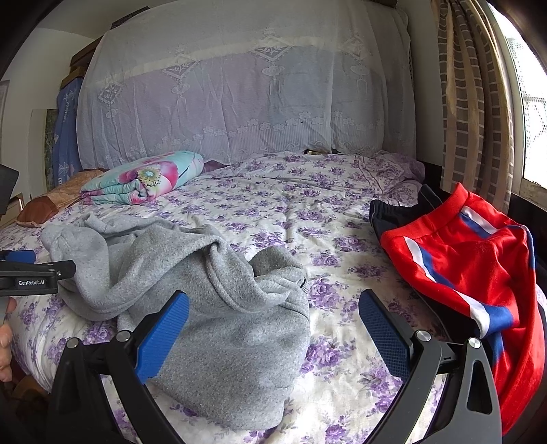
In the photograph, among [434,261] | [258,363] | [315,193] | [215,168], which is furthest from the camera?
[215,168]

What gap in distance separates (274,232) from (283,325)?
257 mm

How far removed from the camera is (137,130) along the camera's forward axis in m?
0.84

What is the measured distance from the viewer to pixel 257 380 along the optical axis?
0.12m

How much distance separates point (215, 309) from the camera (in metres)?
0.16

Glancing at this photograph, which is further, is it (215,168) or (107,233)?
(215,168)

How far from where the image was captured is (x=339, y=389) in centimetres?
14.0

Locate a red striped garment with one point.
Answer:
(472, 259)

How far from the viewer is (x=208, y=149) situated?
36.16 inches

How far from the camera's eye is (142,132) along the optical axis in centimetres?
85.2

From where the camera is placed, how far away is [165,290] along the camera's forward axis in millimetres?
160

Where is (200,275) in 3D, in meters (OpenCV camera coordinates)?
(-0.059, 0.035, 0.159)

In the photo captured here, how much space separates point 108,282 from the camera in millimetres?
190

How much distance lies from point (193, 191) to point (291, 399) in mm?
736

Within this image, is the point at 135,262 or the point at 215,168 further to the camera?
the point at 215,168

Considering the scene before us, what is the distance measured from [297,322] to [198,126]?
3.207ft

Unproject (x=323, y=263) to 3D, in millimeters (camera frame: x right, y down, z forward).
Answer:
(77, 50, 328)

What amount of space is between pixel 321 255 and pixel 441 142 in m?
0.83
